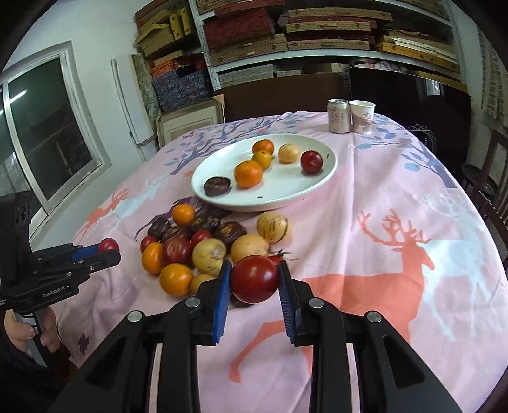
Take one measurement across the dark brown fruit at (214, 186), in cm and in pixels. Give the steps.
True size ≈ 4.3 cm
Edge pixels: (204, 189), (230, 182)
Size in the image = √((230 - 204)² + (189 - 182)²) = 27 px
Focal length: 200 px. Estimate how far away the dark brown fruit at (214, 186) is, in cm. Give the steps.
Depth = focal length × true size / size in the image = 200 × 4.3 / 27 = 31.9 cm
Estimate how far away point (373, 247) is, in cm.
19.2
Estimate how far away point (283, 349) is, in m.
0.13
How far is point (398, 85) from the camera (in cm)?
72.3
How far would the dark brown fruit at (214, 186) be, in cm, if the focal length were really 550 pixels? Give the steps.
Depth = focal length × true size / size in the image = 550 × 4.3 / 27 = 87.6 cm
